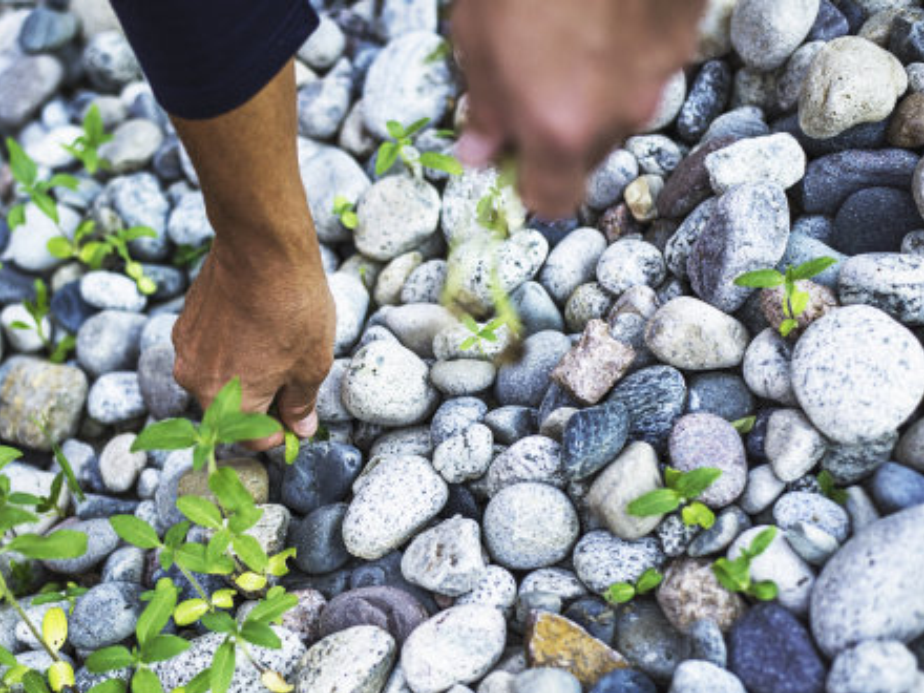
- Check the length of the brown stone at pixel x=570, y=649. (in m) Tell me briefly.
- Around 0.047 metres, longest side.
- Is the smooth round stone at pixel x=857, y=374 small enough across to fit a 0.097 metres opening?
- yep
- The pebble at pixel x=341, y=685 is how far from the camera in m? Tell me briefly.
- 0.735 metres.
